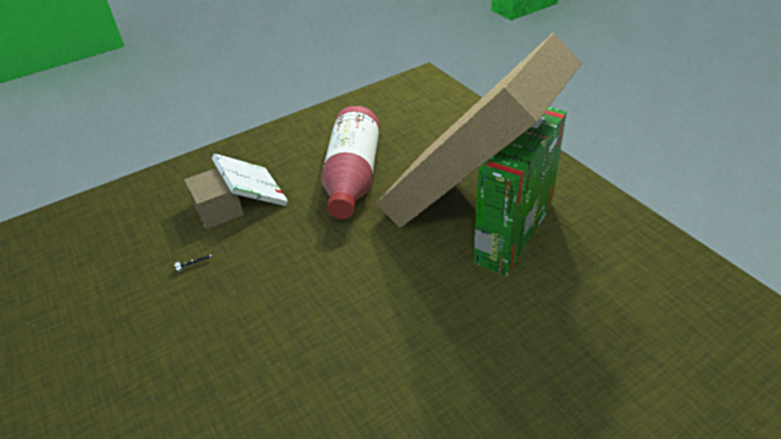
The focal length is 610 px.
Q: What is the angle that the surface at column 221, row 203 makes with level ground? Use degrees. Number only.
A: 89
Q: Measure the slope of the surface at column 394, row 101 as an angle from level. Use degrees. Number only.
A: 0
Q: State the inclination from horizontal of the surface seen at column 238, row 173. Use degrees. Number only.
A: 39
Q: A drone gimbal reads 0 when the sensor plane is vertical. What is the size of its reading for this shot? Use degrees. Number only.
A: 43
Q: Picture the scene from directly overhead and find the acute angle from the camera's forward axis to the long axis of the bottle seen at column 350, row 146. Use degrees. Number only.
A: 7
